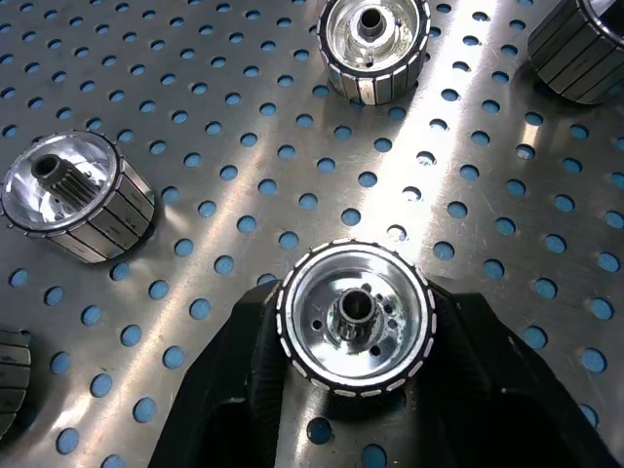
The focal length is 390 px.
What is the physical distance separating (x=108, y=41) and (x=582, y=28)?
186 mm

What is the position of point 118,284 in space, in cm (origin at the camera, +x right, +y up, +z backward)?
(-6.1, -1.5, -12.3)

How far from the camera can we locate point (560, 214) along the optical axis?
0.119m

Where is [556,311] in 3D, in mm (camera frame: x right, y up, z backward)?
(71, -21, -107)

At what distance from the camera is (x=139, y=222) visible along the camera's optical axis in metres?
0.122

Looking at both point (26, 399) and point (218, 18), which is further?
point (218, 18)

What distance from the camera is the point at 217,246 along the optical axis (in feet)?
0.411

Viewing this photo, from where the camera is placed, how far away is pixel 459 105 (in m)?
0.138

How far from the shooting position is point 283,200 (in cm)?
13.0

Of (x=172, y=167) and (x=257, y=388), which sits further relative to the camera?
(x=172, y=167)

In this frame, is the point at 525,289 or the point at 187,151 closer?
the point at 525,289

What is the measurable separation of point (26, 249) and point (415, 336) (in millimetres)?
130

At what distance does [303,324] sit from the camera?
93 mm

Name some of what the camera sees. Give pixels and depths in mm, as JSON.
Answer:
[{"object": "roller", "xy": [356, 320], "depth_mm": 86}]

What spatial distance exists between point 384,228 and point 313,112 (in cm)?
5.4

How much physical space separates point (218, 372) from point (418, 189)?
8.8 centimetres

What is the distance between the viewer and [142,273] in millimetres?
124

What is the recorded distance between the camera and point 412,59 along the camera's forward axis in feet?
0.406
